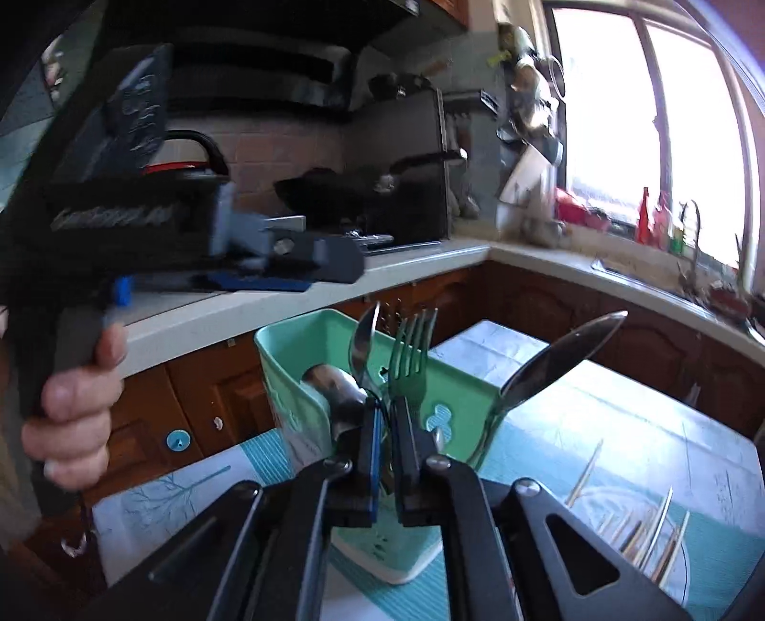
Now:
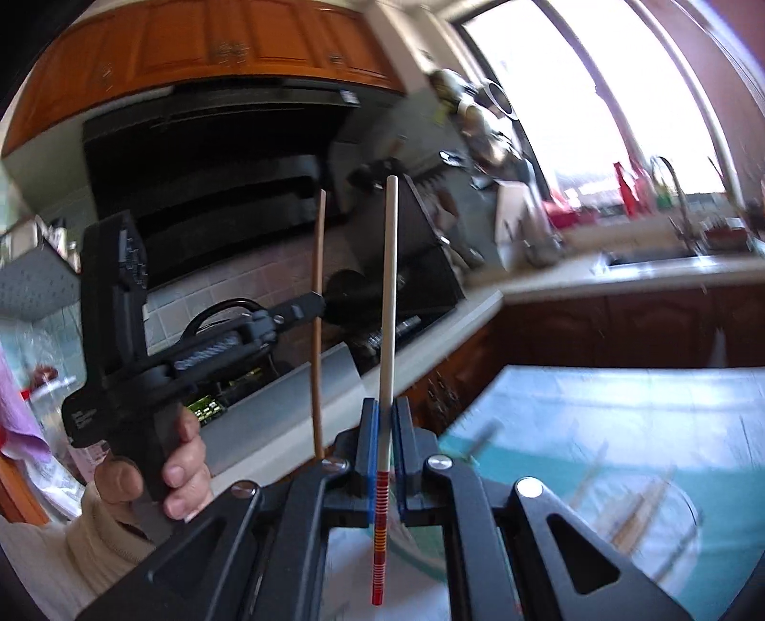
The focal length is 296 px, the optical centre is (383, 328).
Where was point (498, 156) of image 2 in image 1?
[535, 124]
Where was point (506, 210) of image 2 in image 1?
[522, 174]
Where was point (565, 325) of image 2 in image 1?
[546, 306]
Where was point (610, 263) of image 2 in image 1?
[608, 271]
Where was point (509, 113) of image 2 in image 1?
[561, 95]
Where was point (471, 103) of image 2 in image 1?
[531, 65]
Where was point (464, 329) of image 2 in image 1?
[443, 261]
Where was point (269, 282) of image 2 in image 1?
[244, 151]
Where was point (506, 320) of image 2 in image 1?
[485, 276]
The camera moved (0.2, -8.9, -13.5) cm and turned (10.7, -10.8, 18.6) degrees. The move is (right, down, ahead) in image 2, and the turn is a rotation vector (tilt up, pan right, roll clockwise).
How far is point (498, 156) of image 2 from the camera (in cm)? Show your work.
In image 1: (535, 124)
Lens distortion: too large to triangulate
Estimated depth ≈ 97.7 cm
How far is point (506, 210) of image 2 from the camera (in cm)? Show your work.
In image 1: (522, 174)
Lens distortion: too large to triangulate
Estimated depth ≈ 98.3 cm
